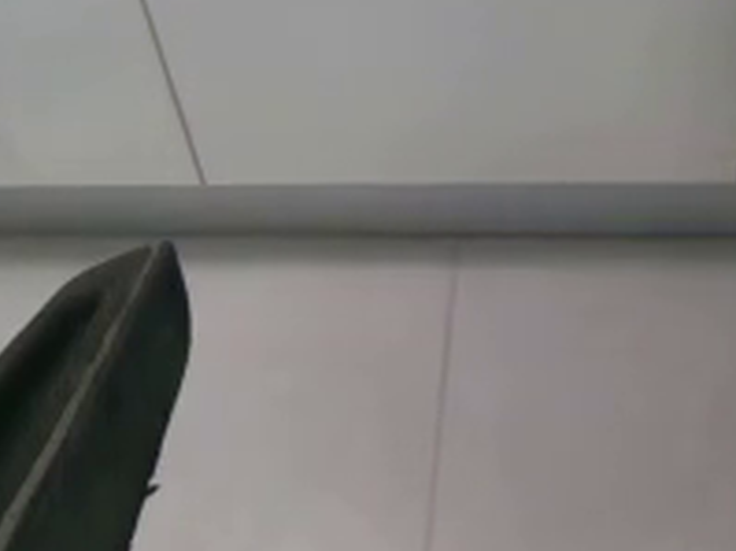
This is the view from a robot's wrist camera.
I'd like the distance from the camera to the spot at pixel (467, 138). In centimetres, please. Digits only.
81.6
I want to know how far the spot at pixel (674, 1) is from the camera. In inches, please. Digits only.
28.0
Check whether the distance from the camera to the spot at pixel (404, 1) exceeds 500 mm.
yes
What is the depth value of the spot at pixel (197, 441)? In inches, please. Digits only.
33.6
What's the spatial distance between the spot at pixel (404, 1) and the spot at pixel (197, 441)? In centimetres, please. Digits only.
33.2
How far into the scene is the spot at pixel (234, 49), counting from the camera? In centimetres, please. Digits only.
78.6
